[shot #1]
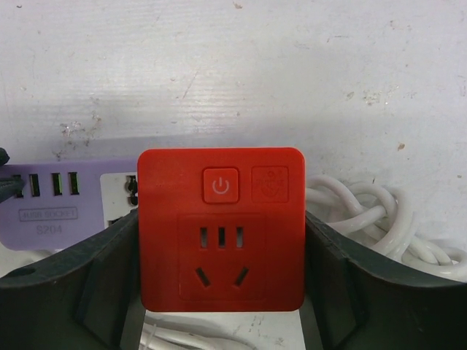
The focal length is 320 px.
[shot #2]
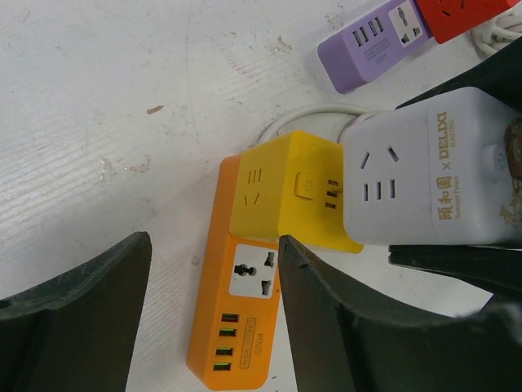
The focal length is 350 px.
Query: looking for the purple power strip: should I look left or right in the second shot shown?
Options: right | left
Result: right
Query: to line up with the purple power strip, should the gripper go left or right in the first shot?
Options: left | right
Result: left
